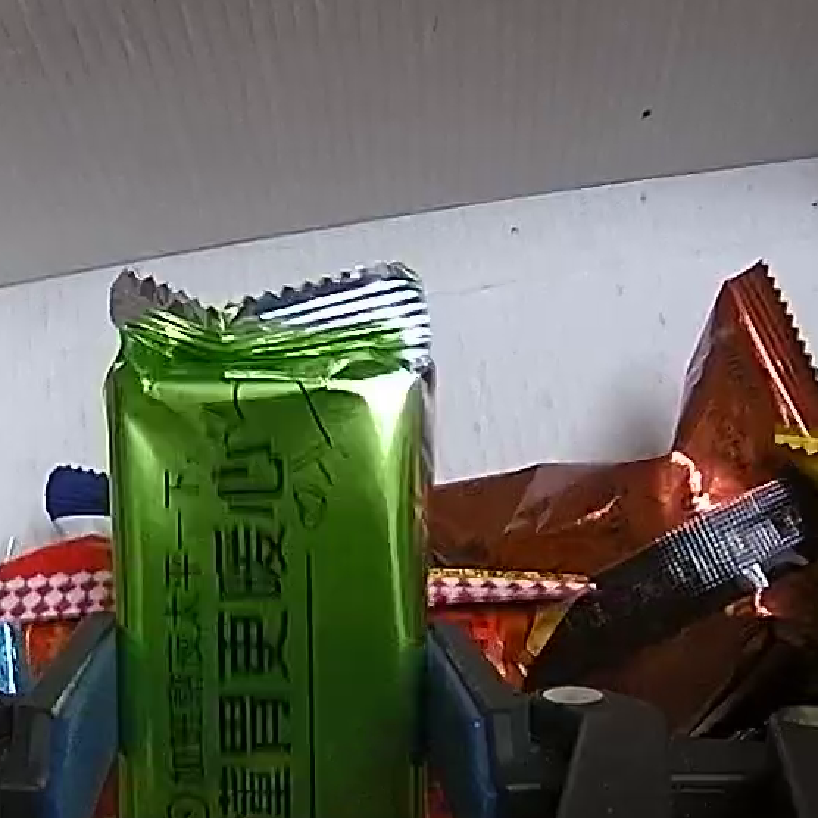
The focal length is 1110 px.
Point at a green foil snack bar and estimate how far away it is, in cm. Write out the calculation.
Position in the image: (275, 565)
Endpoints: (116, 617), (422, 611)
Size in the image = sqrt((422 - 116)^2 + (617 - 611)^2) = 306 px
True size: about 3.8 cm
Distance from the camera = focal length * true size / size in the image = 1110 * 3.8 / 306 = 13.8 cm
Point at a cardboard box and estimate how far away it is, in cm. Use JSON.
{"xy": [430, 21], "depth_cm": 21.6}
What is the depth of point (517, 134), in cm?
24.8
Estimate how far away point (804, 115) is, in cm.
24.7
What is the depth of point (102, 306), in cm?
27.2
